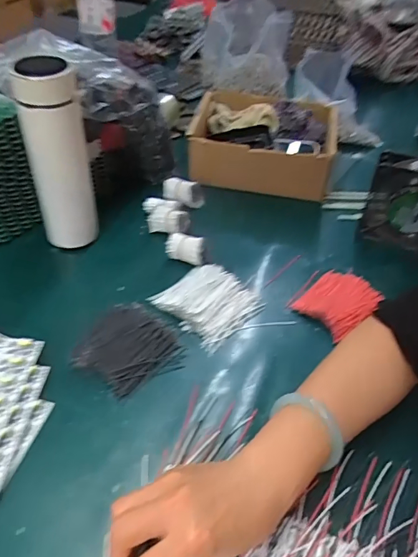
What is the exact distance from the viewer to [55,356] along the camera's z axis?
0.48 m

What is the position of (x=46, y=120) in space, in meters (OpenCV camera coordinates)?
(-0.179, -0.174, 0.493)

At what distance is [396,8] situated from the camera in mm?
1421

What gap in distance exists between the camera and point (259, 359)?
487 mm

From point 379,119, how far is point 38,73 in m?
0.80

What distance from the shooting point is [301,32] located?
99.9 cm

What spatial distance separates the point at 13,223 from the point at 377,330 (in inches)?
18.79

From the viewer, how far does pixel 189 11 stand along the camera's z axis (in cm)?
121.0

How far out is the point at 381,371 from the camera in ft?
1.32

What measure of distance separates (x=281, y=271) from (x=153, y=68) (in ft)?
2.28

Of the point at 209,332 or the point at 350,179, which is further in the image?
the point at 350,179

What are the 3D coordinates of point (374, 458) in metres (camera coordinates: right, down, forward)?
(0.146, 0.160, 0.395)

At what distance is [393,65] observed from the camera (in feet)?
3.28

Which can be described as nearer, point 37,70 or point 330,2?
point 37,70

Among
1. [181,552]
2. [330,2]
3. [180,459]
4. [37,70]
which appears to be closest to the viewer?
[181,552]

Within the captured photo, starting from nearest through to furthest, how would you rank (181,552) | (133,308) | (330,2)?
(181,552) → (133,308) → (330,2)

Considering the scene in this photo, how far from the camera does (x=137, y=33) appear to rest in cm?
119.6

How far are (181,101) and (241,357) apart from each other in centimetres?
58.0

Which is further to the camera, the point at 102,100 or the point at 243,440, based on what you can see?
the point at 102,100

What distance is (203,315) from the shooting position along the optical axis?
516 mm

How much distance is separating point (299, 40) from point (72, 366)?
90.0 cm

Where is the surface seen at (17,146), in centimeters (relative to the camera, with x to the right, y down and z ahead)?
(-23.7, -16.4, 55.3)

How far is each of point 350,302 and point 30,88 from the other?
423 millimetres
